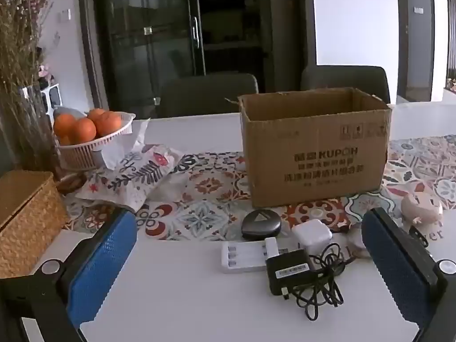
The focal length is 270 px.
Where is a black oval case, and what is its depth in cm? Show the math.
Location: (259, 224)
Edges: (241, 225), (281, 223)
Size in pixels = √((281 − 241)² + (225 − 223)²) = 40 px
True size ≈ 5.6 cm
Distance = focal length × true size ÷ size in pixels = 270 × 5.6 ÷ 40 = 37.8 cm
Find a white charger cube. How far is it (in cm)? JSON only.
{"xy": [311, 232], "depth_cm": 33.2}
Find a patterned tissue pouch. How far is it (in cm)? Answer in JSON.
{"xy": [136, 177], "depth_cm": 45.2}
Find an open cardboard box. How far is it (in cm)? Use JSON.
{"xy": [314, 145], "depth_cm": 39.0}
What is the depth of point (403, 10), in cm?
324.5
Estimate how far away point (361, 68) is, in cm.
105.4
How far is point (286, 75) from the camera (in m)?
1.915
